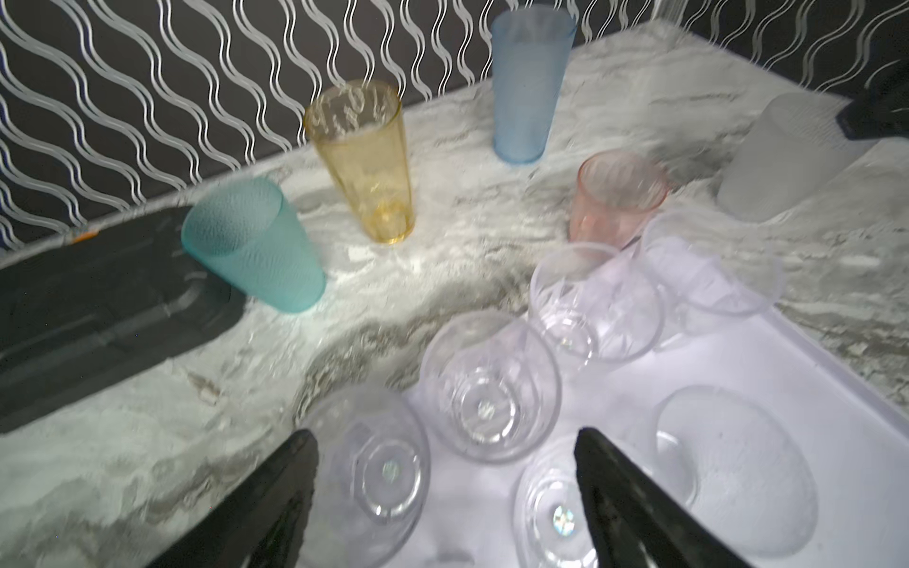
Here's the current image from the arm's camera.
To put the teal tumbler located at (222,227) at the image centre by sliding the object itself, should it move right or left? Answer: right
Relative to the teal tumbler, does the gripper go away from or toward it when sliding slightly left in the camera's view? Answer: toward
